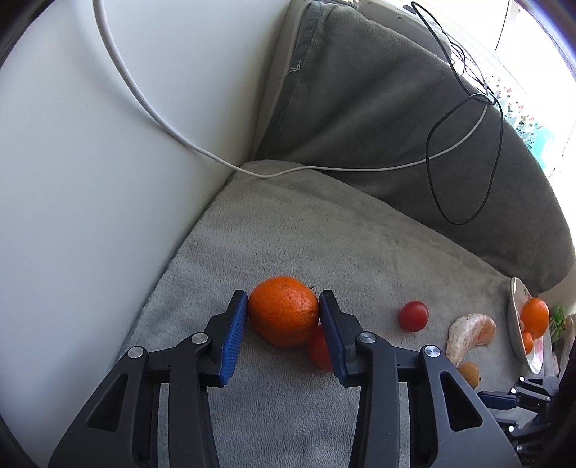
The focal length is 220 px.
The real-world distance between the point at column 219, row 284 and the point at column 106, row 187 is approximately 3.7 inches.
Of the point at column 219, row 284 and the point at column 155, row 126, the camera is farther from the point at column 219, row 284.
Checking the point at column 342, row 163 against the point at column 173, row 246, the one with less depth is the point at column 173, row 246.
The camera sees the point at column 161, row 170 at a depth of 3.8 inches.
